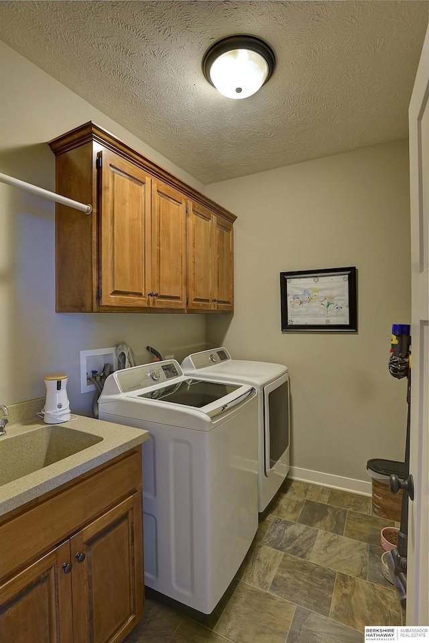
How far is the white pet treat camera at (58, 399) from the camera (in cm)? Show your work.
Edge pixels: (53, 374), (57, 424)
True size ~ 23.6 cm
Size in pixels = sqrt((57 - 53)**2 + (424 - 374)**2) = 50 px
Focal length ~ 310 px
Depth = focal length * true size / size in pixels = 310 * 23.6 / 50 = 146.3 cm
